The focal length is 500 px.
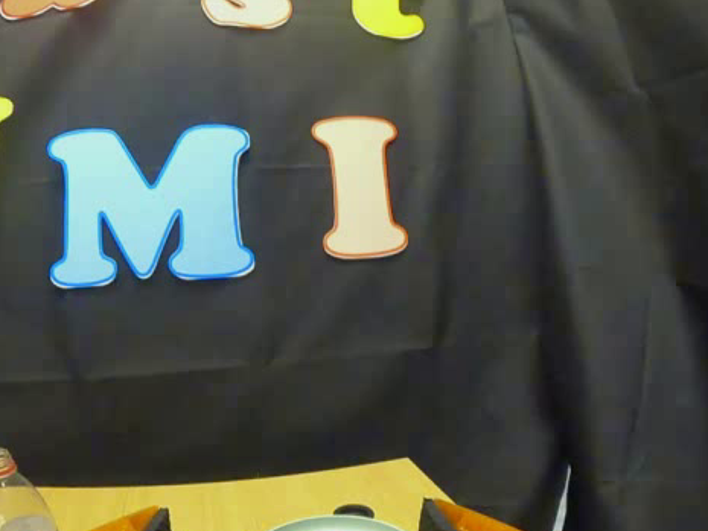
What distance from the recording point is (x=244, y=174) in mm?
876

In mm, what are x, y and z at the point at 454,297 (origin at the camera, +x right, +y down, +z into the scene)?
(203, 70, 969)

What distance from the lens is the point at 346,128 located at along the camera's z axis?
36.87 inches

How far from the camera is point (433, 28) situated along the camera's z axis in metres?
1.037

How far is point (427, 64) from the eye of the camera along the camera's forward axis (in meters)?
1.024

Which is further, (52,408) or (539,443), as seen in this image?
(539,443)

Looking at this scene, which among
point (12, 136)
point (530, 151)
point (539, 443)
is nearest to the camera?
point (12, 136)

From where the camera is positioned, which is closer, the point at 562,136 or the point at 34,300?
the point at 34,300

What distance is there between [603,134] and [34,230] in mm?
1154

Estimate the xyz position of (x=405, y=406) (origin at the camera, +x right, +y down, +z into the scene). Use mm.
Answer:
(106, 310, 918)

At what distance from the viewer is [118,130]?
2.637 feet

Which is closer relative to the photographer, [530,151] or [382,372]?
[382,372]

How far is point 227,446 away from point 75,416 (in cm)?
29.5

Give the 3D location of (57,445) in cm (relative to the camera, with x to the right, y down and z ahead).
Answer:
(-54.6, 37.4, 73.1)

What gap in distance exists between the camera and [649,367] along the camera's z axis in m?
0.788

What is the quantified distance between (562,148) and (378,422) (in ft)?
2.532

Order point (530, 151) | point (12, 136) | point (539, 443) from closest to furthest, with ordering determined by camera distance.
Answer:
point (12, 136) → point (539, 443) → point (530, 151)

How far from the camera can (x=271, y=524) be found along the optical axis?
0.532 meters

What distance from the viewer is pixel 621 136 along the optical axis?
0.891m

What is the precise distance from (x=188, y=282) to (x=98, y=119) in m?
0.396

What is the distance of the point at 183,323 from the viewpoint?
2.700ft

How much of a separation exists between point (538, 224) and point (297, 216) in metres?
0.529

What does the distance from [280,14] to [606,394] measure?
1.086 m
